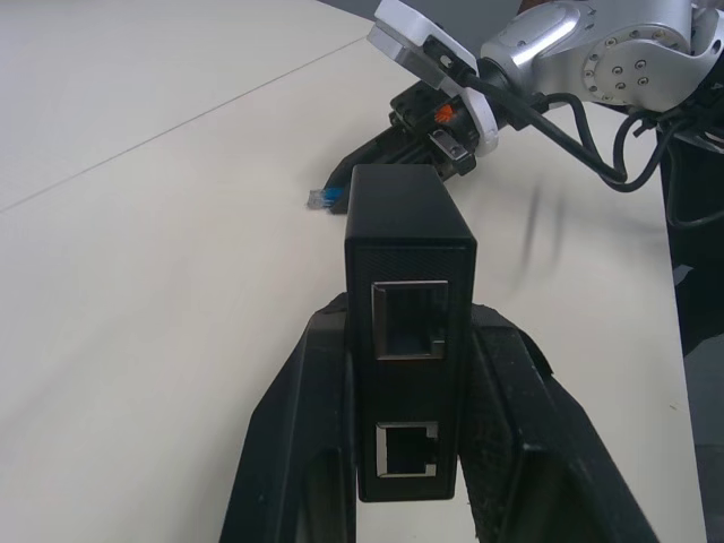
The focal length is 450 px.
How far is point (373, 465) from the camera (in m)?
0.079
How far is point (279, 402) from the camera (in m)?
0.065
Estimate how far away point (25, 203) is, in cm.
24.1
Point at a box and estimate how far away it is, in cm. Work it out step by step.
Pixel: (410, 248)
Endpoints: (345, 333), (470, 333)
Size in the image = 470 − 345 = 125 px
True size ≈ 2.0 cm
Distance = focal length × true size / size in the image = 450 × 2.0 / 125 = 7.2 cm
